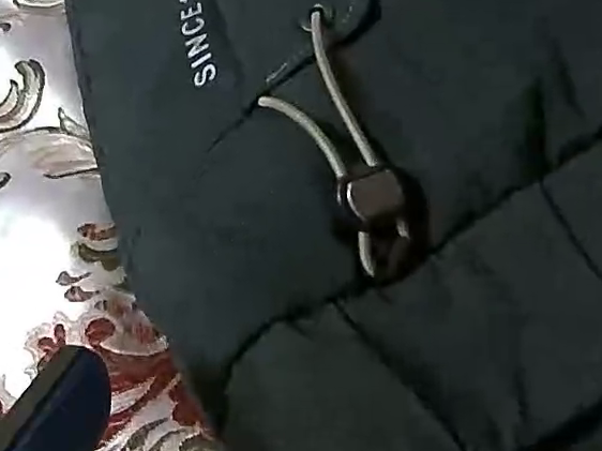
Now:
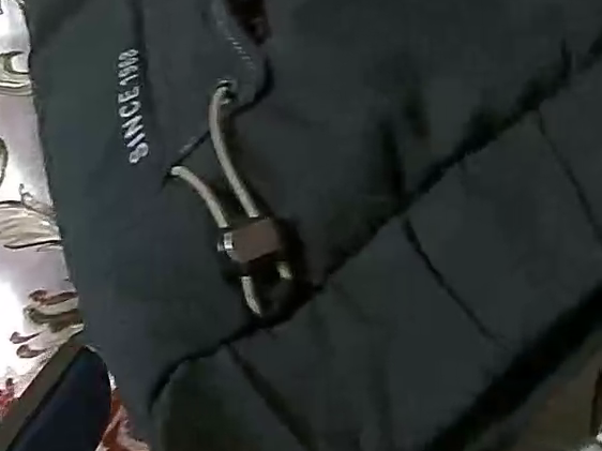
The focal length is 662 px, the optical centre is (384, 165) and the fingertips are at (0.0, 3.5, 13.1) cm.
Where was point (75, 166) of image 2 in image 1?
[119, 87]
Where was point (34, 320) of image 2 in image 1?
[84, 258]
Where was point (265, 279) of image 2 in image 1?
[382, 236]
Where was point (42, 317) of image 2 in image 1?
[93, 254]
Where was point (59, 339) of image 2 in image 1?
[112, 278]
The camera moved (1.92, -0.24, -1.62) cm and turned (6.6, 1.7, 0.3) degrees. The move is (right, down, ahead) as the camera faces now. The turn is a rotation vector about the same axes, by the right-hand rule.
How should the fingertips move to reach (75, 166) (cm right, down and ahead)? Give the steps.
Same point in image 1: (119, 87)
Lens distortion: too large to triangulate
Estimated depth ≈ 18.3 cm
Right of the camera ≈ -9.3 cm
Down from the camera ≈ 0.0 cm
Offset = (right, down, depth) - fingertips = (-9.3, 0.0, 18.3) - (0.0, 3.5, 13.1) = (-9.3, -3.5, 5.2) cm
Between the fingers? no
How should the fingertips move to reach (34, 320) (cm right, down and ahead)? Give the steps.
Same point in image 1: (84, 258)
Lens distortion: too large to triangulate
Estimated depth ≈ 17.9 cm
Right of the camera ≈ -10.7 cm
Down from the camera ≈ 4.8 cm
Offset = (right, down, depth) - fingertips = (-10.7, 4.8, 17.9) - (0.0, 3.5, 13.1) = (-10.7, 1.3, 4.8) cm
Between the fingers? no
